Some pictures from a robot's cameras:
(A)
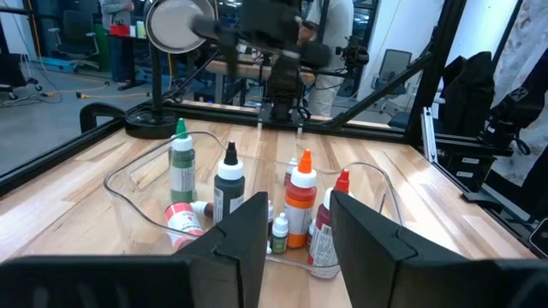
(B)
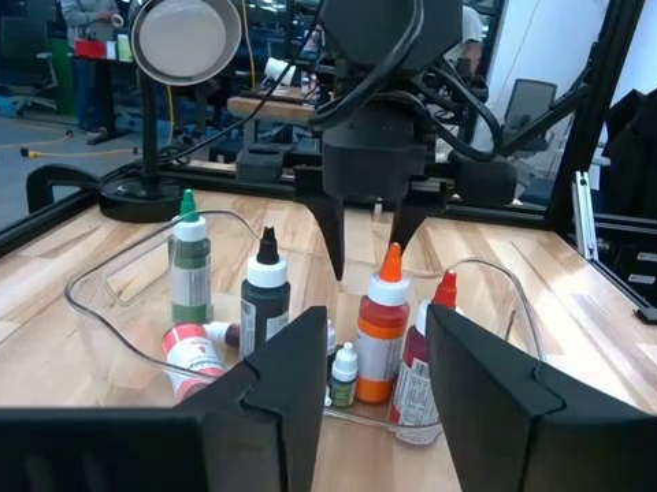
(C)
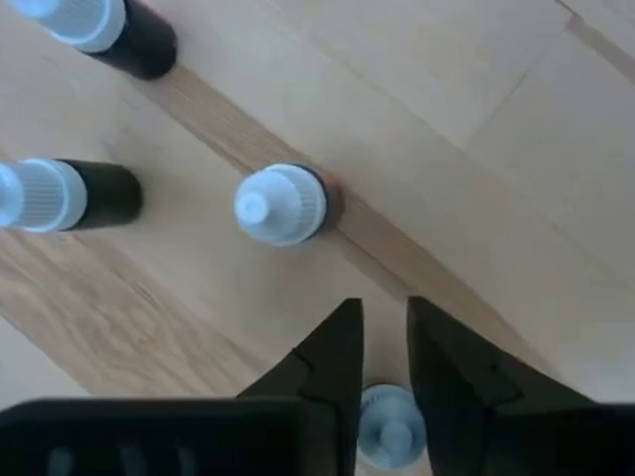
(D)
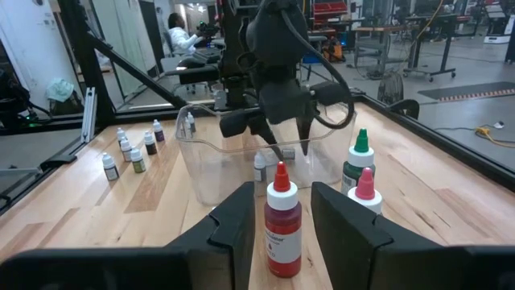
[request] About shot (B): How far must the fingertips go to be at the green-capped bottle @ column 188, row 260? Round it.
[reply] 29 cm
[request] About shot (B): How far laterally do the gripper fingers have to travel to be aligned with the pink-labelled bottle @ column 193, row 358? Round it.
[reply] 11 cm to the left
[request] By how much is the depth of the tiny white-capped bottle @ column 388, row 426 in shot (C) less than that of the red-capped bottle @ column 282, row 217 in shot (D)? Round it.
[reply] 14 cm
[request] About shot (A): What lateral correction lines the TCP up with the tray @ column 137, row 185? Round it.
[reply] 23 cm to the left
